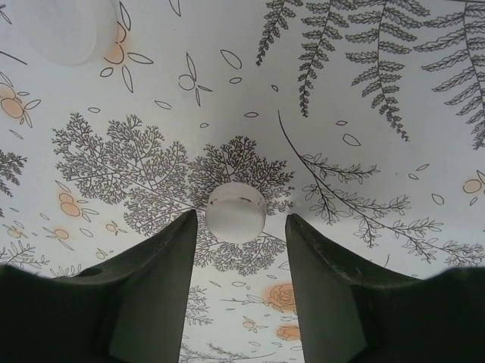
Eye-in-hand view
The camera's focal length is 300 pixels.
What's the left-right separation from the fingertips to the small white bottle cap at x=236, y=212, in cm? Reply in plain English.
The horizontal offset in the image from the tool tip to the small white bottle cap at x=236, y=212 is 0.2 centimeters to the left.
